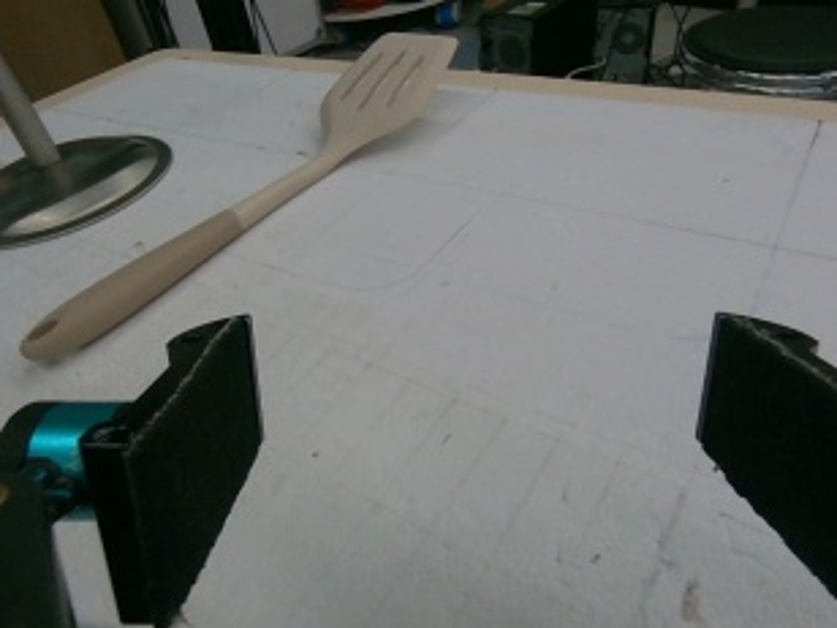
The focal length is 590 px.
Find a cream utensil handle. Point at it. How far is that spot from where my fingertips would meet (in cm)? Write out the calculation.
Where the fingertips would meet: pixel (465, 359), depth: about 11.2 cm
Cream utensil handle: pixel (131, 286), depth: about 26.9 cm
Ahead = object depth - fingertip depth = 26.9 - 11.2 = 15.7 cm
Right of the fingertips: about -14.0 cm
Down from the fingertips: about -2.4 cm
Total distance = sqrt(ahead^2 + right^2 + down^2) = sqrt(15.7^2 + (-14.0)^2 + (-2.4)^2) = 21.2 cm
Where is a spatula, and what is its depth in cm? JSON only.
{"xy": [381, 93], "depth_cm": 37.0}
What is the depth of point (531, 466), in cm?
18.5
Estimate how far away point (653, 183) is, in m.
0.297
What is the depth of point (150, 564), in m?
0.065
